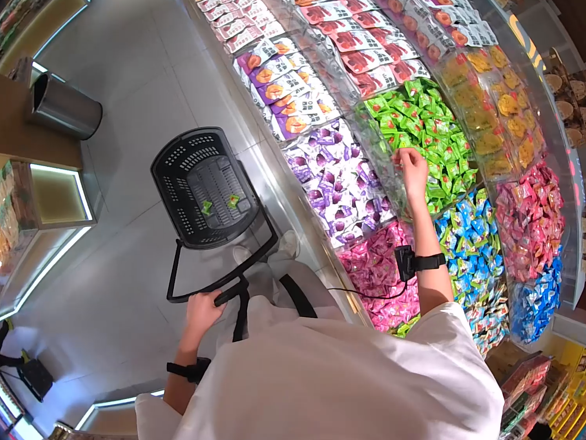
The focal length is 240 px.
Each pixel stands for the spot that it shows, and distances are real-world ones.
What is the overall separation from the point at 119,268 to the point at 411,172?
5.303ft

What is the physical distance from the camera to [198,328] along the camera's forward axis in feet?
1.434

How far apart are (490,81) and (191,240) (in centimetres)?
117.1

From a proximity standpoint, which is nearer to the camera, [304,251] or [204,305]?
[204,305]

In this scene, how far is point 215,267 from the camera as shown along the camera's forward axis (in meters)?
1.316

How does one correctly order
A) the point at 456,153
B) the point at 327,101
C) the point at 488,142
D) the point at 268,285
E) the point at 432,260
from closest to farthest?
the point at 432,260 < the point at 488,142 < the point at 456,153 < the point at 327,101 < the point at 268,285

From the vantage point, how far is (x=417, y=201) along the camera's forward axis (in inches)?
15.80

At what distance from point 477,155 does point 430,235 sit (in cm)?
37.0

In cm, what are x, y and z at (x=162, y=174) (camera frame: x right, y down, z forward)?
(-57.8, -19.9, 94.3)

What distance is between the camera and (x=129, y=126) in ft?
3.944

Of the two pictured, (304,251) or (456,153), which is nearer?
(456,153)

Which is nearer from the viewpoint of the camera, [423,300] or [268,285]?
[423,300]

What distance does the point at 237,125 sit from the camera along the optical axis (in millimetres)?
1305

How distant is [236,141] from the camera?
1.327m

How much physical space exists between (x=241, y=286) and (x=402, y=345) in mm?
382

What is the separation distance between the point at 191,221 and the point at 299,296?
0.729m

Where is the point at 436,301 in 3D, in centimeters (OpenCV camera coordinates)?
(24.6, 14.2, 34.5)

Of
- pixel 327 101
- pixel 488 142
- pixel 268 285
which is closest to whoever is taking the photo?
pixel 488 142

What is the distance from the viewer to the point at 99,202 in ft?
4.011

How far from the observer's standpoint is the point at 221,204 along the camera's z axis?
4.258ft

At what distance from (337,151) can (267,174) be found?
2.302 feet

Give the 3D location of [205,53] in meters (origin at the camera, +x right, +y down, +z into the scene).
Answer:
(-0.597, -1.104, 1.257)

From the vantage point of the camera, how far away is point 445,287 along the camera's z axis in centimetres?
34.9
